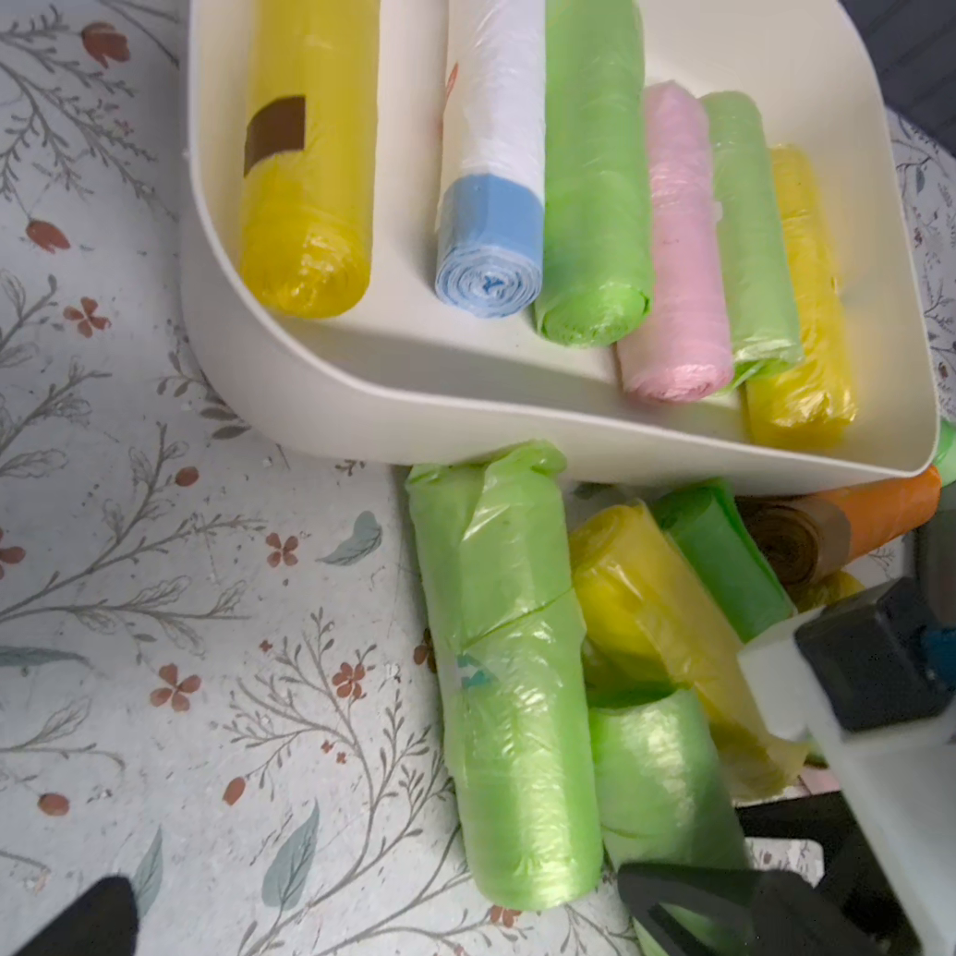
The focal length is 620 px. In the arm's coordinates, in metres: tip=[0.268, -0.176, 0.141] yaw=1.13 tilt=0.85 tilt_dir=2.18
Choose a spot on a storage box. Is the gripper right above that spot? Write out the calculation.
Storage box: pixel (417, 405)
Where the gripper would land: (249, 807)
Error right in the picture ≈ 0.020 m
Error up in the picture ≈ 0.102 m
Picture right, in the arm's axes = (cos(yaw), sin(yaw)) = (cos(1.13), sin(1.13)) = (0.427, 0.904)
Picture up, in the arm's axes = (-sin(yaw), cos(yaw)) = (-0.904, 0.427)
Move = error right × picture right + error up × picture up = 0.020 × (0.427, 0.904) + 0.102 × (-0.904, 0.427) = (-0.084, 0.062) m
Target = tip + move = (0.268, -0.176) + (-0.084, 0.062) = (0.184, -0.114) m
Length of the move = √((-0.084)² + 0.062²) = 0.104 m
Lined up (within 0.02 m)? 0.104 ≥ 0.02, so no
